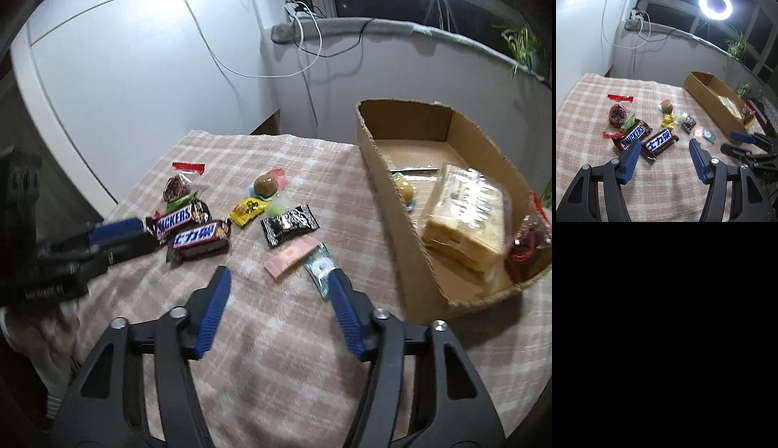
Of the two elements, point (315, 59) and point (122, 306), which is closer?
point (122, 306)

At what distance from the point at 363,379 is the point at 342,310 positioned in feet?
0.251

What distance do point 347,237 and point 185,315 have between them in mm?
154

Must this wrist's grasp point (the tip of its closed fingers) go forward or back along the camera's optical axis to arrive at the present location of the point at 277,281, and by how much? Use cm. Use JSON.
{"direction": "forward", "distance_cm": 4.4}

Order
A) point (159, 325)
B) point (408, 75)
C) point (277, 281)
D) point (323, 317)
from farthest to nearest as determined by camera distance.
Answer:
1. point (408, 75)
2. point (277, 281)
3. point (323, 317)
4. point (159, 325)

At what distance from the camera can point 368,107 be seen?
232 mm

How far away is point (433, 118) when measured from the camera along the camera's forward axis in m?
0.221

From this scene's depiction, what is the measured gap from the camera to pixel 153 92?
12.40 inches

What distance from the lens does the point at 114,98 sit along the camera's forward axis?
24.9 centimetres

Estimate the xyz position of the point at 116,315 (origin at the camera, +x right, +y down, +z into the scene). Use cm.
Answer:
(-18.3, 11.1, 16.9)

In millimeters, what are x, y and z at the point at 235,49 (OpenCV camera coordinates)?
(-118, -464, 440)

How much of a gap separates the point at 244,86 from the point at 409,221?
594 millimetres

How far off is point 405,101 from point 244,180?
0.806ft

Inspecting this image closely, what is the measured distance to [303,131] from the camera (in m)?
0.742

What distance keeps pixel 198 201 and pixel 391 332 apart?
0.233 m

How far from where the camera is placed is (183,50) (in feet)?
1.059

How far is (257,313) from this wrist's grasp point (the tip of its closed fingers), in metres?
0.052

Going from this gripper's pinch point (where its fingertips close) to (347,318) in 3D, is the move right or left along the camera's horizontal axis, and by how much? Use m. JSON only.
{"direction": "right", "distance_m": 0.029}

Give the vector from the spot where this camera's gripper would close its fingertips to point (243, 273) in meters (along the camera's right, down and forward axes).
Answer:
(-0.032, 0.014, 0.054)

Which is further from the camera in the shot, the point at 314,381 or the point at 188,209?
the point at 188,209

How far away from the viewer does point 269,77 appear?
599mm

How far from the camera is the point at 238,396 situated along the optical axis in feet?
0.370

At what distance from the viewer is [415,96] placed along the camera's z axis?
432 millimetres

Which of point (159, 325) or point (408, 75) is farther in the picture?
point (408, 75)

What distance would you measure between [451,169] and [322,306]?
0.632ft

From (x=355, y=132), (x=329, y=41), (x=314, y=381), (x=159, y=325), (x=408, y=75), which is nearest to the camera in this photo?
(x=159, y=325)

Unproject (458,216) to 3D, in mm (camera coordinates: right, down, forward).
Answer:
(146, -1, 126)
